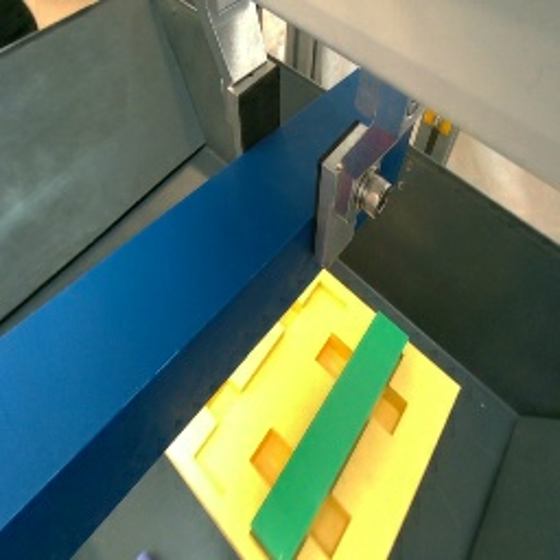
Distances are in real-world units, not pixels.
[INFO] dist the point at column 348, row 191 to the point at column 86, row 410: 0.092 meters.
[INFO] the point at column 14, row 346 to the point at column 318, row 250 straight line: 0.102 meters.
[INFO] Euclidean distance the point at column 272, row 66 to the point at column 40, row 512: 0.133 meters.
[INFO] the point at column 178, row 292 depth estimate: 0.108 meters.
[INFO] the point at column 348, row 191 z distance from camera: 0.114 meters.
[INFO] the point at column 14, row 346 observed depth: 0.096 meters.
[INFO] range to the point at column 318, row 250: 0.135 meters.
[INFO] the point at column 40, row 512 camera distance: 0.083 meters.
